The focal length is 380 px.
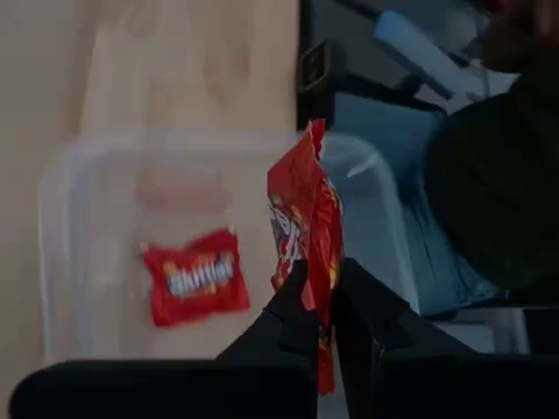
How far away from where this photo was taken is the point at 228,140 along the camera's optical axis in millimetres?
355

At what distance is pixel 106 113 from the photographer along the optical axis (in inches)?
11.94

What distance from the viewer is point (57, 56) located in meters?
0.29

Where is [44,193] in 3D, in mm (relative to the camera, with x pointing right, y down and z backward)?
(-169, -11, -271)

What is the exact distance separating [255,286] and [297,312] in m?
0.27

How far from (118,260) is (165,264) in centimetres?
3.6

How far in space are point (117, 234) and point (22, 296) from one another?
7.3 centimetres

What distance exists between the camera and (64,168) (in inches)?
11.04

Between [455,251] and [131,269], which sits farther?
[455,251]

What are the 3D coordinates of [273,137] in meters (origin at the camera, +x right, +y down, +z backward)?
(-0.006, -0.072, -0.382)

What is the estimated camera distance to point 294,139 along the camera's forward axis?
1.295 ft

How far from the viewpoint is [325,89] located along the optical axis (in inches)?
14.68

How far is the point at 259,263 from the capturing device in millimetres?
347

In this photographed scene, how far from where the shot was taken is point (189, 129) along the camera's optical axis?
33.7 cm

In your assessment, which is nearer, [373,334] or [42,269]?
[373,334]

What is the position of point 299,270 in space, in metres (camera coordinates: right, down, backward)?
(0.005, 0.016, -0.097)

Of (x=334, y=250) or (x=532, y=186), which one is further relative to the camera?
(x=532, y=186)

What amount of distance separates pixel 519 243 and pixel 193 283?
0.55 m

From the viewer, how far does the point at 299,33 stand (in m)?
0.43

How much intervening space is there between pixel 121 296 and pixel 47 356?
6.0 centimetres

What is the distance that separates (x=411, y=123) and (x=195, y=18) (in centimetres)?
54.9

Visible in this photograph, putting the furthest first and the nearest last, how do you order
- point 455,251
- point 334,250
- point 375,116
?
point 375,116, point 455,251, point 334,250

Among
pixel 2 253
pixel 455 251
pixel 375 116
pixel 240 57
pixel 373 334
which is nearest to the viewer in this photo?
pixel 373 334
